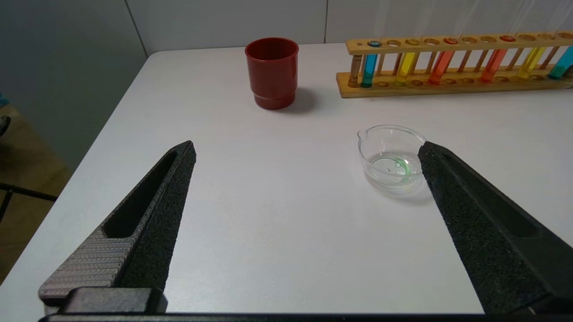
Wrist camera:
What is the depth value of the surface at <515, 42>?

Approx. 43.2 cm.

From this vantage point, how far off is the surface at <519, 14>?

Approx. 60.7 cm.

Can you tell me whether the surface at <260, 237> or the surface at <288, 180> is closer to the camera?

The surface at <260, 237>.

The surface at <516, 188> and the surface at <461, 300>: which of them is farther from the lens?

The surface at <516, 188>.

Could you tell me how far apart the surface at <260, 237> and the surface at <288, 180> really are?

Approx. 8.6 cm.

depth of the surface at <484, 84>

Approx. 48.5 cm.

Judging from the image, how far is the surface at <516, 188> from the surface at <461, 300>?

Approx. 17.5 cm.

